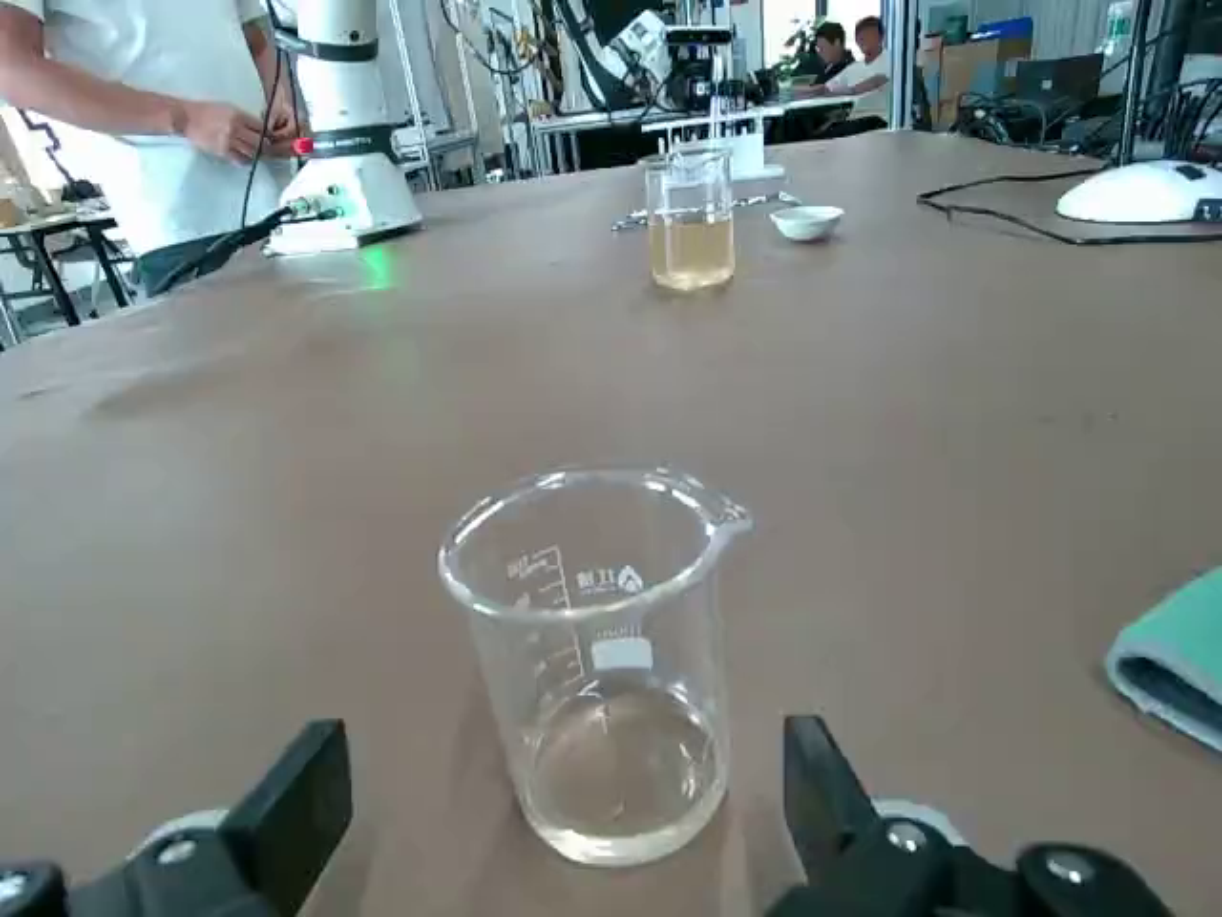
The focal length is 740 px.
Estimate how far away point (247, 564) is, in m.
0.297
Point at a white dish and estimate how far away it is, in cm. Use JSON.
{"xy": [804, 224], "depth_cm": 69.0}
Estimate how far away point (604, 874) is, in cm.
16.2
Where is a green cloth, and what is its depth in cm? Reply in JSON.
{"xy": [1165, 660], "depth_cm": 17.8}
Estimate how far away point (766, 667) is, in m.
0.212
